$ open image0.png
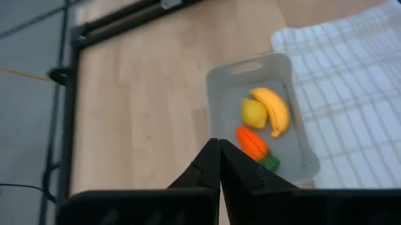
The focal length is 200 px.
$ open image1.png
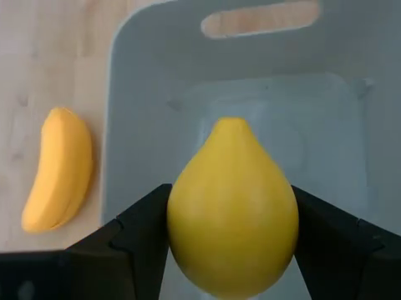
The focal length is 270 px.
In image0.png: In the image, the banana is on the right.
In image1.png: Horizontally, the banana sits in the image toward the left.
